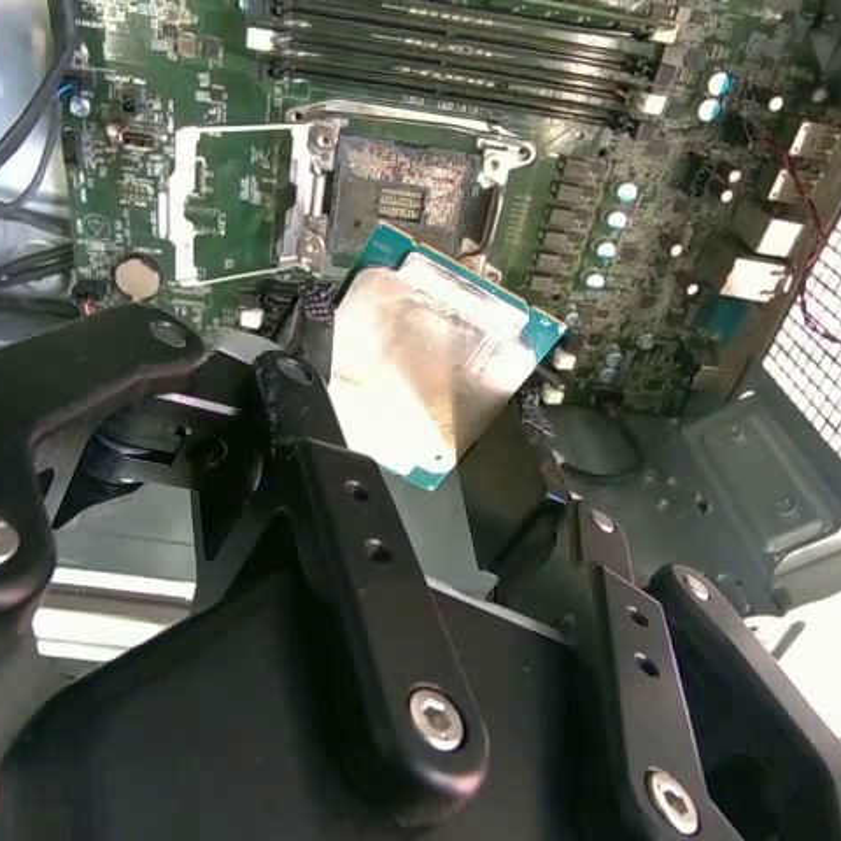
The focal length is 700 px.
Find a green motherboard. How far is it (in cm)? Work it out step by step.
Pixel: (568, 148)
Opposite edges: (72, 206), (766, 206)
Size in pixels = 766 − 72 = 694 px
True size ≈ 29.2 cm
Distance = focal length × true size / size in pixels = 700 × 29.2 / 694 = 29.5 cm
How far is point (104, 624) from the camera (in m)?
0.231
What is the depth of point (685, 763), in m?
0.072
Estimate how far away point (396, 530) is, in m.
0.084
